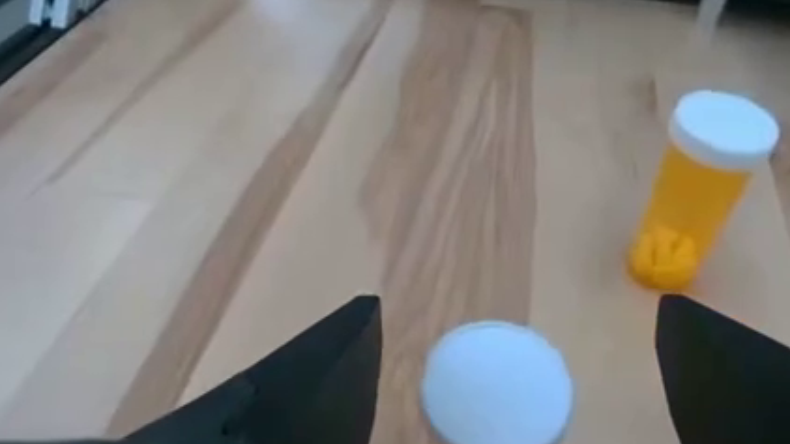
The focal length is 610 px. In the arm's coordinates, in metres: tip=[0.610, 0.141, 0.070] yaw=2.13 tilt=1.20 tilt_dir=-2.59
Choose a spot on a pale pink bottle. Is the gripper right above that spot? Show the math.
Pale pink bottle: at (495, 413)
Spot straight below the gripper: (501, 321)
Offset right in the image ≈ -0.001 m
Offset up in the image ≈ -0.017 m
Image right, in the arm's axes = (cos(yaw), sin(yaw)) = (cos(2.13), sin(2.13)) = (-0.531, 0.848)
Image up, in the arm's axes = (-sin(yaw), cos(yaw)) = (-0.848, -0.531)
Move = offset right × image right + offset up × image up = -0.001 × (-0.531, 0.848) + (-0.017) × (-0.848, -0.531) = (0.015, 0.008) m
New position = tip + move = (0.610, 0.141) + (0.015, 0.008) = (0.625, 0.149) m
Length of the move = √(0.015² + 0.008²) = 0.017 m
Lined up (within 0.02 m)? 0.017 < 0.02, so yes
